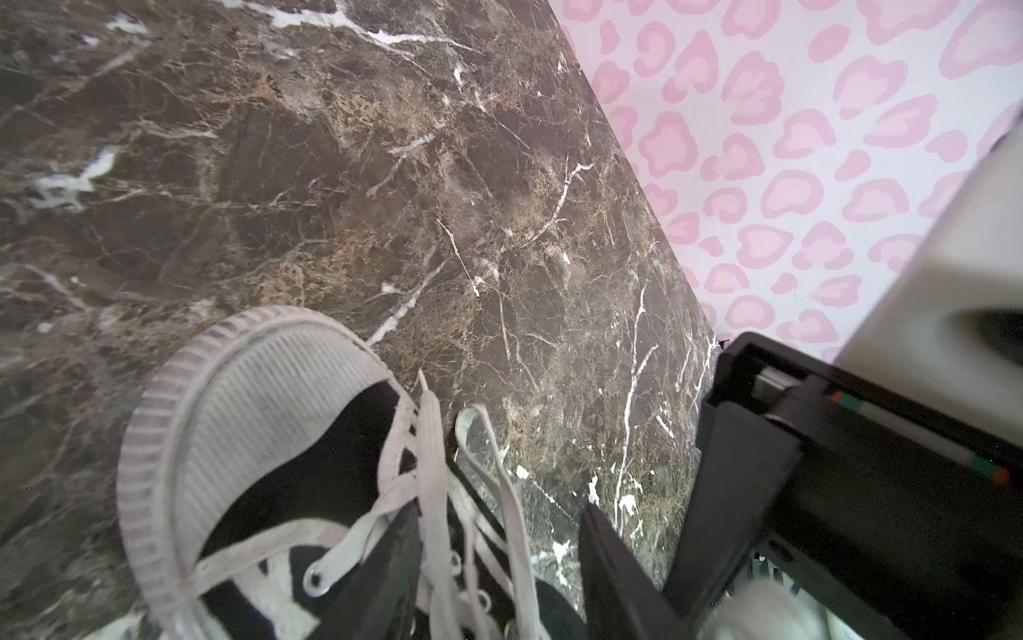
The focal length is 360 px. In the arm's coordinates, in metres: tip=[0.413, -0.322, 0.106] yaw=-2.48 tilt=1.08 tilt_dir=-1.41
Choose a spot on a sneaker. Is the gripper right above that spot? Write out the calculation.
Sneaker: at (282, 452)
Where the gripper would land: (349, 514)
Error right in the picture ≈ -0.040 m
Error up in the picture ≈ 0.020 m
Picture right, in the arm's axes = (cos(yaw), sin(yaw)) = (cos(-2.48), sin(-2.48)) = (-0.789, -0.614)
Picture up, in the arm's axes = (-sin(yaw), cos(yaw)) = (0.614, -0.789)
Move = error right × picture right + error up × picture up = -0.040 × (-0.789, -0.614) + 0.020 × (0.614, -0.789) = (0.044, 0.009) m
Target = tip + move = (0.413, -0.322) + (0.044, 0.009) = (0.457, -0.313) m
Length of the move = √(0.044² + 0.009²) = 0.045 m
Lined up (within 0.02 m)? 0.045 ≥ 0.02, so no
